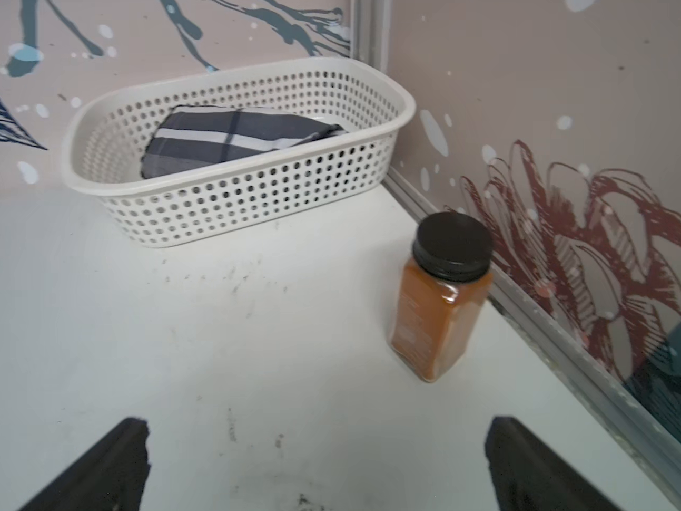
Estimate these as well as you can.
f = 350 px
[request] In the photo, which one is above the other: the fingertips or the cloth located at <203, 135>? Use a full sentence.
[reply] In the photo, the cloth located at <203, 135> is above the fingertips.
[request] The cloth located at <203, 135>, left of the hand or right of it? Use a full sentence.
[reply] In the photo, the cloth located at <203, 135> is found to the left of the gripper.
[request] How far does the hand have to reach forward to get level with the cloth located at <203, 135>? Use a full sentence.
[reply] In the gripper's forward direction, the gap from the tips to the cloth located at <203, 135> measures 36.5 centimetres.
